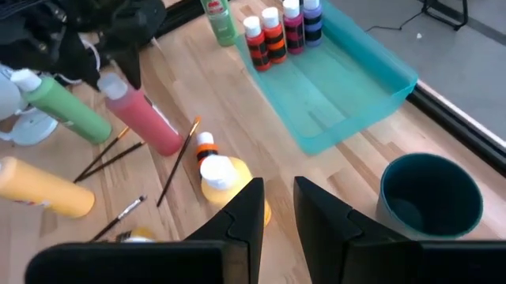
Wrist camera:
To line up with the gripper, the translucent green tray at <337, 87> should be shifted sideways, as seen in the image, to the left.
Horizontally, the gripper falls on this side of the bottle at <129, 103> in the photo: right
